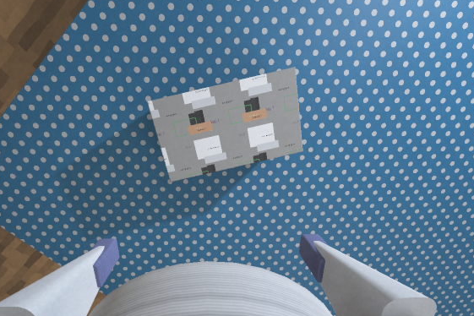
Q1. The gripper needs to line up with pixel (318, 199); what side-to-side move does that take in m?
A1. Right by 0.199m

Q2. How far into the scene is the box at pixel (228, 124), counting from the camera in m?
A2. Around 0.261m

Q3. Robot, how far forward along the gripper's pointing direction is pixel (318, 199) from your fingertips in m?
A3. Around 0.268m

